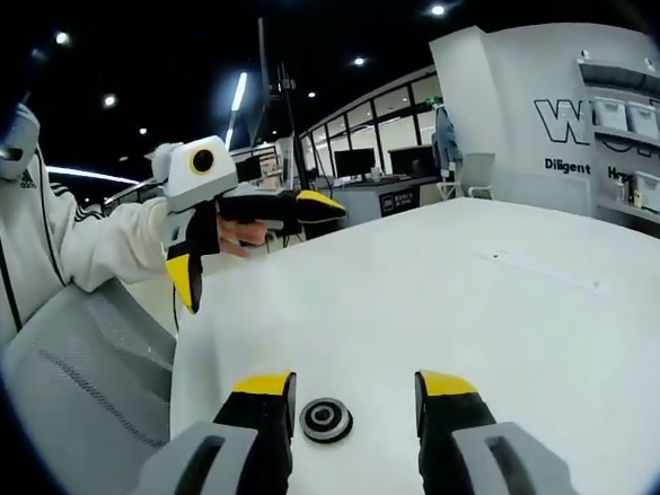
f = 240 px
Q: How far is the spot at pixel <531, 152> located from the spot at pixel <518, 271> (centimeters)?
A: ~223.6 centimetres
Q: Find the distance between the spot at pixel <299, 174> and the camera. Answer in centimeters.
A: ~88.2 centimetres
Q: Estimate the distance between the camera and the spot at pixel <518, 271>. Answer in centimeters.
A: ~31.5 centimetres
Q: Camera-to-spot at pixel <469, 315> range (centimeters)?
A: ~25.7 centimetres
Q: need distance the spot at pixel <222, 275> to the spot at pixel <506, 160>
Answer in centimeters.
A: ~244.5 centimetres
Q: please estimate depth for the spot at pixel <506, 160>
Answer in centimeters.
A: ~172.4 centimetres
Q: Tell me the distance between the spot at pixel <469, 315> and the spot at pixel <359, 463>. Answer in centimeters.
A: ~22.2 centimetres
